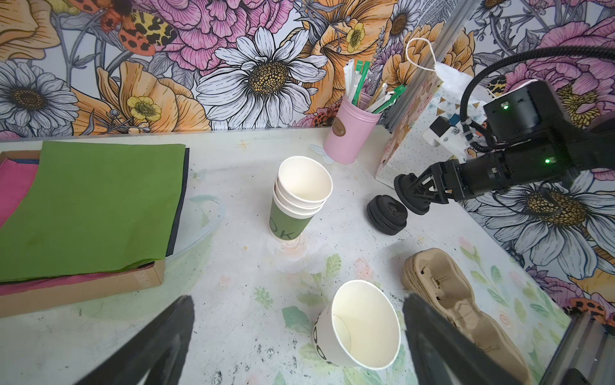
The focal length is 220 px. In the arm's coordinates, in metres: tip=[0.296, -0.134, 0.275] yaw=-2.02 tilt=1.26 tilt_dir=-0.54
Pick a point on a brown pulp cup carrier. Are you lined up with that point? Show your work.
Brown pulp cup carrier: pixel (421, 274)
Going straight down, the gripper lands at: (242, 379)
Gap right in the picture ≈ 0.277 m
Gap up in the picture ≈ 0.129 m
Picture right, in the arm's axes = (cos(yaw), sin(yaw)) = (cos(-2.02), sin(-2.02)) = (-0.434, -0.901)
Picture up, in the arm's axes = (-sin(yaw), cos(yaw)) = (0.901, -0.434)
Move = gap right × picture right + gap up × picture up = 0.277 × (-0.434, -0.901) + 0.129 × (0.901, -0.434) = (-0.004, -0.306) m
Goal = tip + move = (0.296, -0.134) + (-0.004, -0.306) = (0.292, -0.440) m
Distance to move = √((-0.004)² + (-0.306)²) = 0.306 m
Lined up (within 0.02 m)? 0.306 ≥ 0.02, so no
